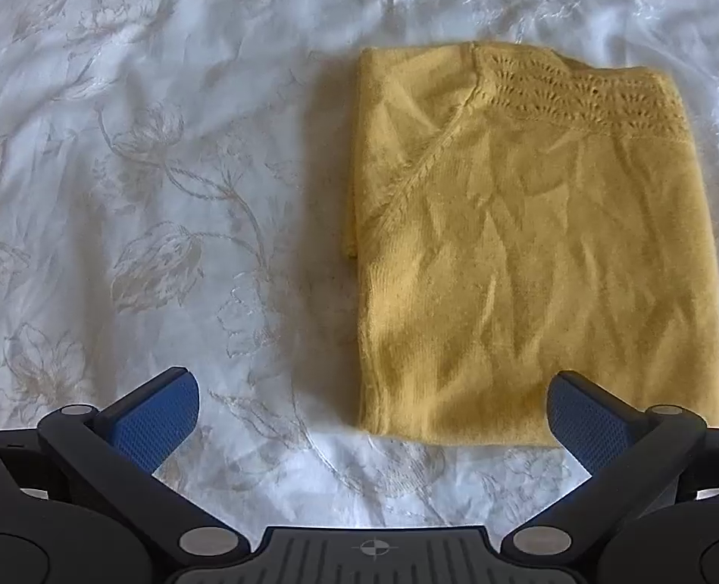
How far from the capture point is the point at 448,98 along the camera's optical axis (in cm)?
31.9

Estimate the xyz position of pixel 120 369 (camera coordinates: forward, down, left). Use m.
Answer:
(0.280, 0.043, 0.127)

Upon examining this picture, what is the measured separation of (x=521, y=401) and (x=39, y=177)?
331mm

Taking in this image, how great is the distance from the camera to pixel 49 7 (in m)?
0.39

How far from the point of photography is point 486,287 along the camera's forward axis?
0.28 m

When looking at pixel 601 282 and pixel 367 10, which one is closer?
pixel 601 282

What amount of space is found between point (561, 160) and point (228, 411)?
227mm

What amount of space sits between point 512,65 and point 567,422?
28.0cm

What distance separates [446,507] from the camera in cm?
26.8

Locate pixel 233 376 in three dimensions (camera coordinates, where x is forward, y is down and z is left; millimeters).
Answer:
(279, 44, 64)

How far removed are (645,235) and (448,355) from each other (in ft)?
0.42

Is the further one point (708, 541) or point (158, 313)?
point (158, 313)

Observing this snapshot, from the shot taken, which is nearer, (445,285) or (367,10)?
(445,285)

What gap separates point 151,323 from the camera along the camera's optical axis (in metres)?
0.29

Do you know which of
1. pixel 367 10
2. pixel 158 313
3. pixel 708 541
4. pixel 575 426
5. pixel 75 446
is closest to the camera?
pixel 708 541

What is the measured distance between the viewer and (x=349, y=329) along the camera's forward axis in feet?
0.95

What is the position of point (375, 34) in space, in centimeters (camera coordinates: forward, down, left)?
(36.3, -17.9, -1.0)

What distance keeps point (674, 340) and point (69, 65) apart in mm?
450

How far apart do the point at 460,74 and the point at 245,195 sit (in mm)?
154

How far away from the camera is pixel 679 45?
0.36 m

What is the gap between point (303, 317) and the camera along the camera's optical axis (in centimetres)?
29.2

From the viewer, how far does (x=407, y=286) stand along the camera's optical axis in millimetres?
280

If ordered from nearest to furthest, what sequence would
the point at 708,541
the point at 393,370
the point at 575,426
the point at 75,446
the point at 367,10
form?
the point at 708,541
the point at 75,446
the point at 575,426
the point at 393,370
the point at 367,10
